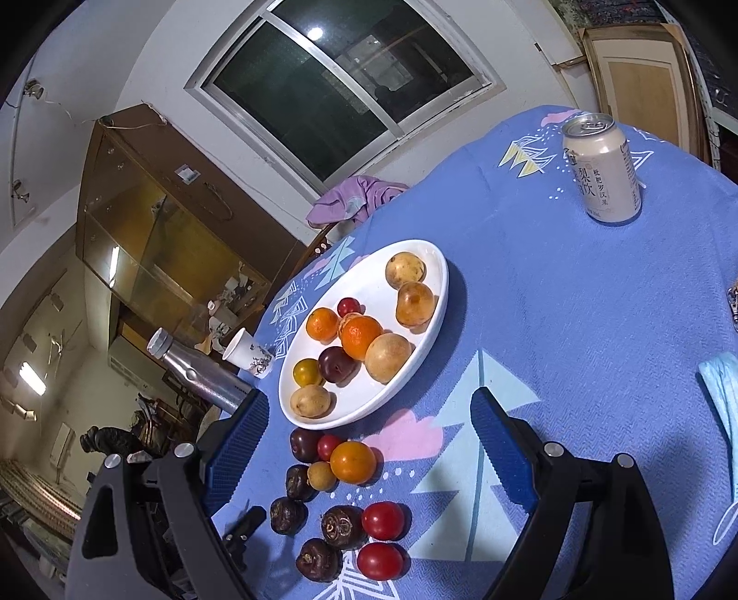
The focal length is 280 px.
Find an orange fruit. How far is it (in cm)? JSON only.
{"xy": [362, 330], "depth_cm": 27.5}
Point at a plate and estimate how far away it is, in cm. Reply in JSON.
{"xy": [365, 282], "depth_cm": 40.8}
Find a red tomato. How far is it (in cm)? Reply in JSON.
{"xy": [383, 519], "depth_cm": 15.3}
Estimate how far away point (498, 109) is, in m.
0.944
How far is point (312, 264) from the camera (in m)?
0.706
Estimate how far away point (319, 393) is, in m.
0.281
